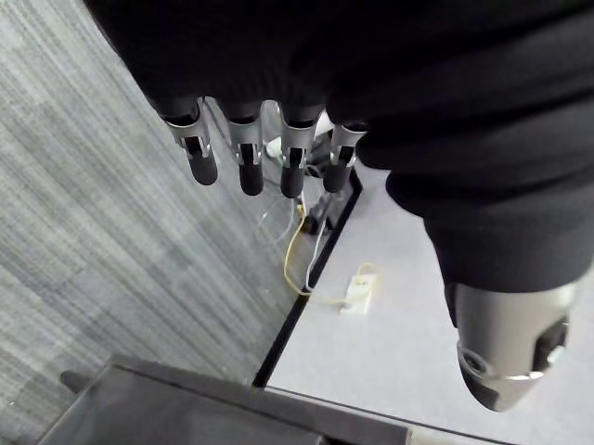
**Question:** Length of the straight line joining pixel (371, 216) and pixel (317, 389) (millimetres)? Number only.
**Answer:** 727

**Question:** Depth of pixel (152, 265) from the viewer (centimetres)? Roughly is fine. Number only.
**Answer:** 65

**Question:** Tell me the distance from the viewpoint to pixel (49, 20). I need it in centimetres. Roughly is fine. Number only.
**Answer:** 55

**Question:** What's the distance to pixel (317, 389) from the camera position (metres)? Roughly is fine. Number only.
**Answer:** 0.71

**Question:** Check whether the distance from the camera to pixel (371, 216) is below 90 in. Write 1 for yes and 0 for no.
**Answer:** 1

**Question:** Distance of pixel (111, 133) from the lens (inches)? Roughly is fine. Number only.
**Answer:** 24

